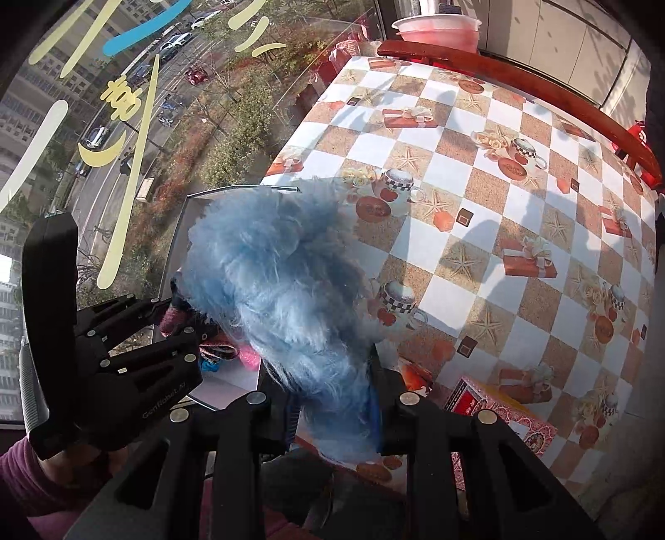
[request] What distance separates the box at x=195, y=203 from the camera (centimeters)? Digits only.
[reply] 36.0
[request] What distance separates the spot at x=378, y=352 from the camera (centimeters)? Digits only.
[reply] 10.1
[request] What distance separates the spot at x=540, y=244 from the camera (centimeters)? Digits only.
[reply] 28.2
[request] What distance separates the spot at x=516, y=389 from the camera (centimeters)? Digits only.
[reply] 26.0
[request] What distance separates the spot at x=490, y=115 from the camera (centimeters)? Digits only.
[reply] 32.7
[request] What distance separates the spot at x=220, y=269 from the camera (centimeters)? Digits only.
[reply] 9.1
